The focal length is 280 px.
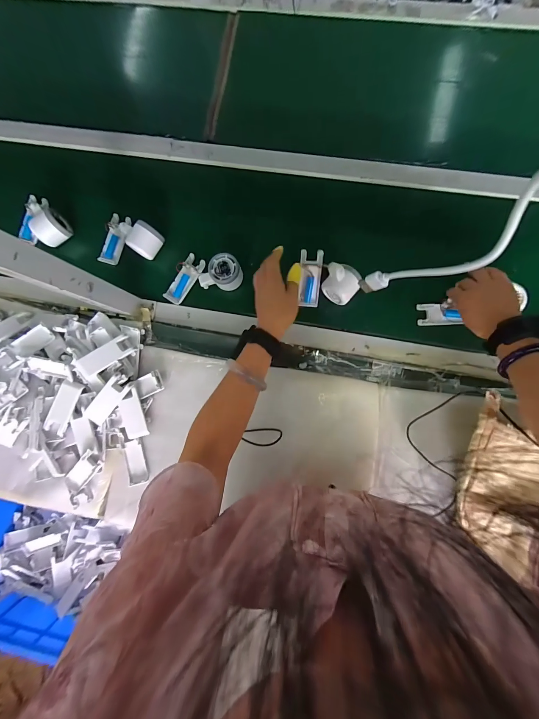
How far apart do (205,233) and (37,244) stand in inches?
14.34

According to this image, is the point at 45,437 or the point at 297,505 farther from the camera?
the point at 45,437

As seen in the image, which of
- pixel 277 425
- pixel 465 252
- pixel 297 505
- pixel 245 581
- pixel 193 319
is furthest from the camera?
pixel 465 252

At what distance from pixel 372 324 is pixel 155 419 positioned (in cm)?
49.3

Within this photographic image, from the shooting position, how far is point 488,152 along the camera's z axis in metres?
0.981

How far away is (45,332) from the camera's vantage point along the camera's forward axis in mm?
525

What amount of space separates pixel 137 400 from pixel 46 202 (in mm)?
487

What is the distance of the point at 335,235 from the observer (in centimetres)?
81.1

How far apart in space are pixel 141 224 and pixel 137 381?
0.303m

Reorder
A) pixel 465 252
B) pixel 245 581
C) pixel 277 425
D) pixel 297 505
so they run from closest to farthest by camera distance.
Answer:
pixel 245 581 < pixel 297 505 < pixel 277 425 < pixel 465 252

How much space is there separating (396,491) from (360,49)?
0.928m

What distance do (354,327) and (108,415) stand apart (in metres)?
0.530

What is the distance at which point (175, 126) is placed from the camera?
1086 millimetres

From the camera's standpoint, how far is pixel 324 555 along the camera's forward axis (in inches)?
10.15

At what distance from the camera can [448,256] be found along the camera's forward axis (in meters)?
0.703

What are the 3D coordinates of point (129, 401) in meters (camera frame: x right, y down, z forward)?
(-0.262, 0.078, 0.521)

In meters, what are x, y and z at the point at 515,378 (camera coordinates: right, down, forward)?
(0.320, 0.025, 0.361)

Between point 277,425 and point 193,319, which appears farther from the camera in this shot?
point 193,319

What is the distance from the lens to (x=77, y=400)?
1.719 feet

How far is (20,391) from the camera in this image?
521mm

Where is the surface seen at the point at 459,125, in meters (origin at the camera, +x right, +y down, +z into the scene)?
(0.678, -0.835, 0.988)

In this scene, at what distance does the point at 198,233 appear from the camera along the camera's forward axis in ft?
2.385

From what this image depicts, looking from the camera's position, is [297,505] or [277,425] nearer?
[297,505]
